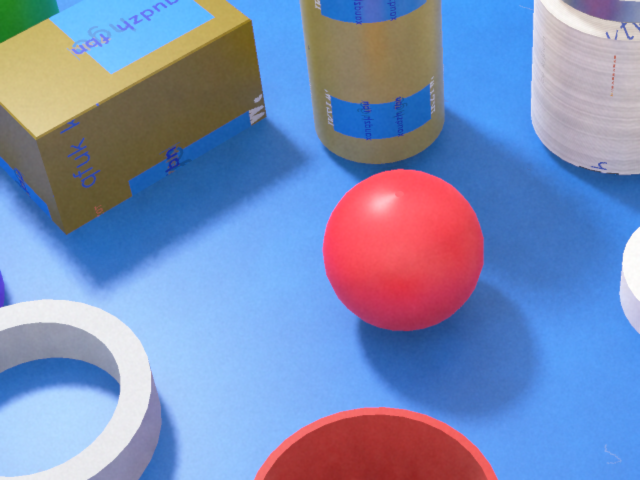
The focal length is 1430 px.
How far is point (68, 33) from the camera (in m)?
0.665
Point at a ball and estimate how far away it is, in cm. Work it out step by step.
Pixel: (403, 250)
Endpoints: (323, 250), (483, 250)
Size in pixels = 483 - 323 = 160 px
Physical size ≈ 6.5 cm
Depth = focal length * physical size / size in pixels = 1430 * 6.5 / 160 = 58.1 cm
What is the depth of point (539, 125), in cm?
66.6
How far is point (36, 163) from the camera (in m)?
0.638
